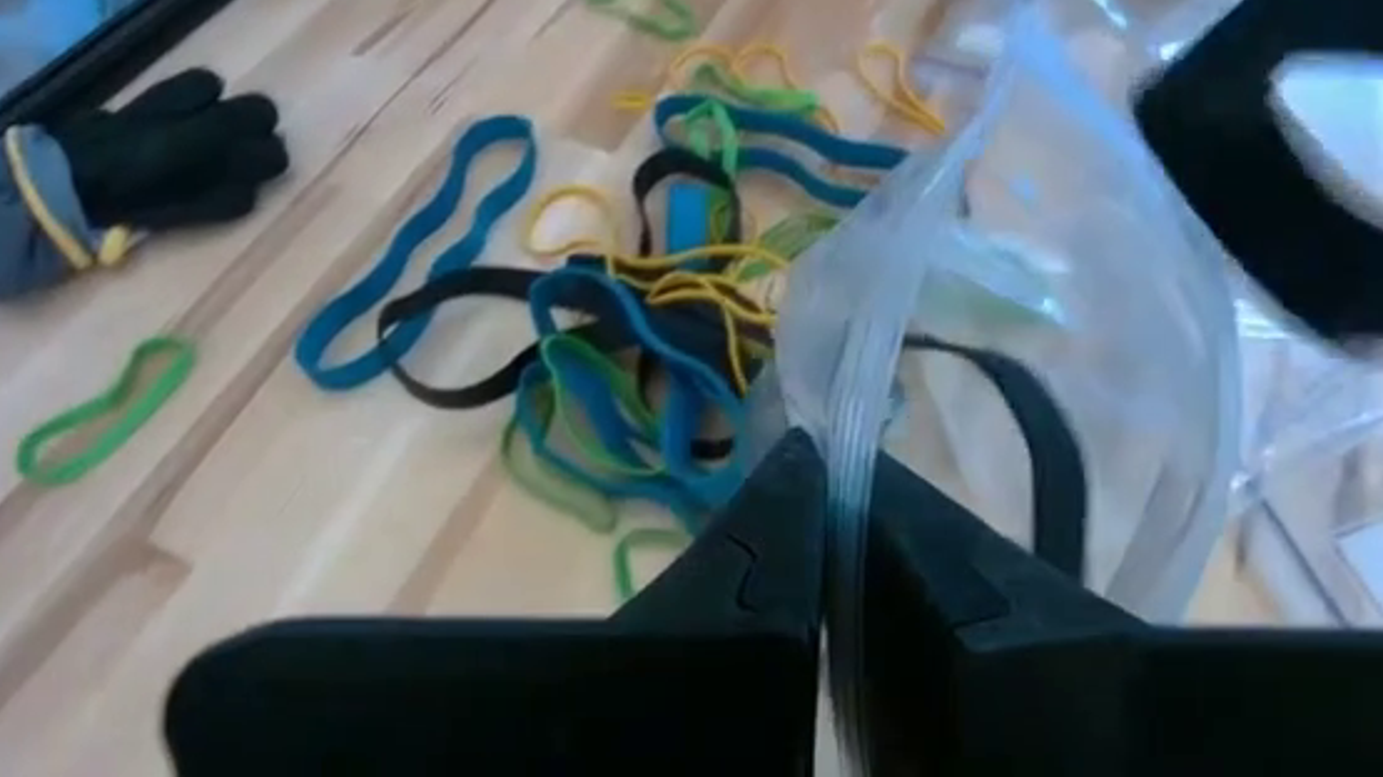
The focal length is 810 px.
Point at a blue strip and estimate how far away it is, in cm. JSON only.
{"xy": [494, 130], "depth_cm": 40.8}
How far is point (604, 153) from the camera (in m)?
0.41
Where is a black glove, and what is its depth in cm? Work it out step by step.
Position in the image: (173, 158)
Opposite edges: (150, 88), (206, 224)
Apparent size = √((206 − 150)² + (224 − 88)²) = 147 px
Physical size ≈ 7.2 cm
Depth = focal length × physical size / apparent size = 810 × 7.2 / 147 = 39.7 cm
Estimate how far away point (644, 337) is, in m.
0.31
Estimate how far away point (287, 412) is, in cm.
33.0
